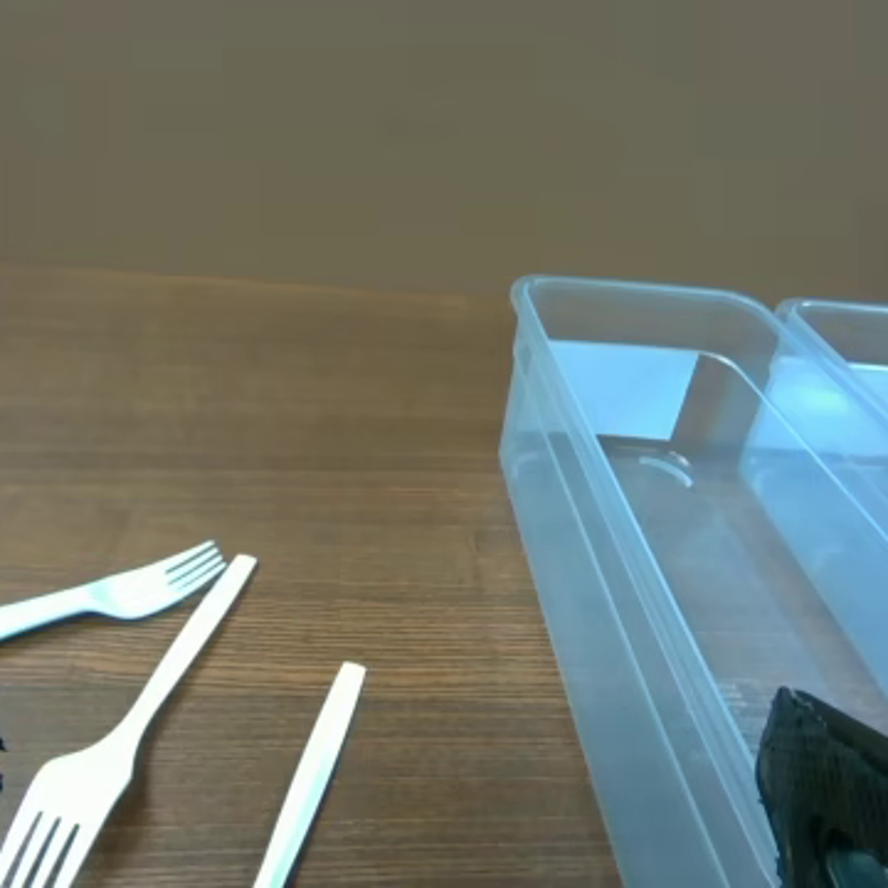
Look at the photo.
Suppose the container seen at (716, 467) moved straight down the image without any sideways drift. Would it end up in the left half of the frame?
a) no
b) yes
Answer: a)
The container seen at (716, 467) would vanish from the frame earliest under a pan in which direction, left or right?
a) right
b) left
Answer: b)
